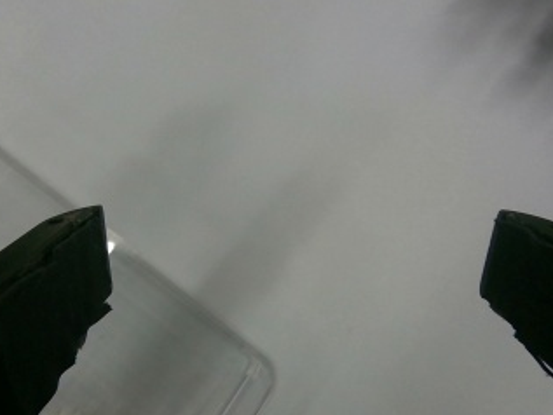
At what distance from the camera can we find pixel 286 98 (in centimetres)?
27.4

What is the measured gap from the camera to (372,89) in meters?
0.285

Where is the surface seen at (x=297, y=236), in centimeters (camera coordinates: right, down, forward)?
(1.3, 1.9, 24.8)

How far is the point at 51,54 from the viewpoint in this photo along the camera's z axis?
0.260m

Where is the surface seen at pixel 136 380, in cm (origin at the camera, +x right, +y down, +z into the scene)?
(-8.0, 9.9, 21.2)

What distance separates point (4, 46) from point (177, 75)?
123 millimetres

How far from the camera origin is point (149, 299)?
0.225 meters

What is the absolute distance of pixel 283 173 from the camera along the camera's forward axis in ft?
0.847

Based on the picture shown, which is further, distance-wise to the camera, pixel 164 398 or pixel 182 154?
pixel 182 154

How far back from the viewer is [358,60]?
291 mm

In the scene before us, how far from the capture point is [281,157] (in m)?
0.261

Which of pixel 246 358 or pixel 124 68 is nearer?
pixel 246 358

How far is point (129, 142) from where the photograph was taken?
0.250 metres

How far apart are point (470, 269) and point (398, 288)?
0.172 feet

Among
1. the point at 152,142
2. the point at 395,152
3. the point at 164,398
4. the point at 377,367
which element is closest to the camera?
the point at 164,398

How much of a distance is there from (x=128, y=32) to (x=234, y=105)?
0.324 ft

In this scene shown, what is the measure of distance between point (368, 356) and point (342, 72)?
20.0cm

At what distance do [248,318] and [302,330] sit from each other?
0.111 ft

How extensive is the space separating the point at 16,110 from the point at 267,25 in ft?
0.620

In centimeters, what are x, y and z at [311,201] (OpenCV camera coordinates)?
(2.3, -0.4, 25.5)

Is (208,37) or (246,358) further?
(208,37)

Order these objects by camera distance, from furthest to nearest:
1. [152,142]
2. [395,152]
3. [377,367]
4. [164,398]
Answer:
[395,152] > [152,142] > [377,367] > [164,398]

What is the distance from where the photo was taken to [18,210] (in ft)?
0.759
